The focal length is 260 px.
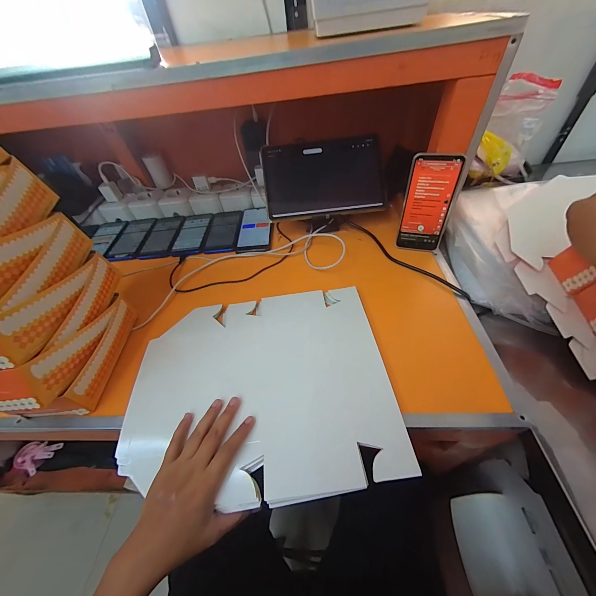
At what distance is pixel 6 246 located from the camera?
26.8 centimetres

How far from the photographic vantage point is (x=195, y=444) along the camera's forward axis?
0.30m

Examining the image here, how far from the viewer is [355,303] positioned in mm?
427

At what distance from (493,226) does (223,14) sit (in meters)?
0.69

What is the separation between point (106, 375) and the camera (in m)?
0.38

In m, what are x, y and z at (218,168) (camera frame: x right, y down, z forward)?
(-0.226, -0.368, 0.734)

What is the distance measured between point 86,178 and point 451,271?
3.158 feet

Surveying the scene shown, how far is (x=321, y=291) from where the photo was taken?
0.46 meters

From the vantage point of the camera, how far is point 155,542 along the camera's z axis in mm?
243

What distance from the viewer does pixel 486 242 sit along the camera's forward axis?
1.489 ft

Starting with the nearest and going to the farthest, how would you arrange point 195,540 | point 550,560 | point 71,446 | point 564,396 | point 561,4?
point 195,540 → point 564,396 → point 550,560 → point 561,4 → point 71,446

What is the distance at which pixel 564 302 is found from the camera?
1.233 ft

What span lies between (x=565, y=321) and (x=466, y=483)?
15.99 inches

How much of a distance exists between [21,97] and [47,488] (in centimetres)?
127.3

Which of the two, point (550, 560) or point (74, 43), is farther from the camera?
point (74, 43)

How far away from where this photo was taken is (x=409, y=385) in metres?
0.34

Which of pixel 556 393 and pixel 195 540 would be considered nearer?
pixel 195 540

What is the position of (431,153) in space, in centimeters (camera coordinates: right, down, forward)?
(21.9, -23.6, 42.1)

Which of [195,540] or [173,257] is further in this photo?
[173,257]

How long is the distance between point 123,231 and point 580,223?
871 mm

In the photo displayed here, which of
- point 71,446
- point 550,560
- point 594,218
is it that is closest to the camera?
point 594,218

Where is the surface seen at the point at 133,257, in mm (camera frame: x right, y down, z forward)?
(-371, -91, 582)

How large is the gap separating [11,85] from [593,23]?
1.10m
